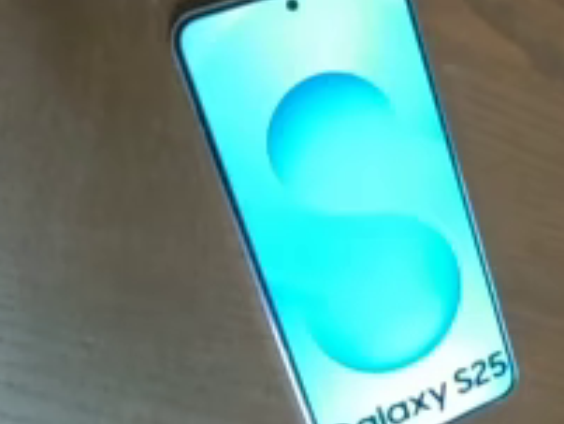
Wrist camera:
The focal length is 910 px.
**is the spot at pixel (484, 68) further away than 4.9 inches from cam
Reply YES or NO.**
YES

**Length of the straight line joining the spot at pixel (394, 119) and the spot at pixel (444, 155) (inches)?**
0.8 inches

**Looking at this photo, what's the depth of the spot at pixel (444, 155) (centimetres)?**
27.7 centimetres

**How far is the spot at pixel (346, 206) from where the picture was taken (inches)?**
10.7 inches

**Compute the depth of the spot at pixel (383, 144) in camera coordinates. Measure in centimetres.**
27.2 centimetres

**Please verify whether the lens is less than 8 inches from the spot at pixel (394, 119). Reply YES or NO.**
NO

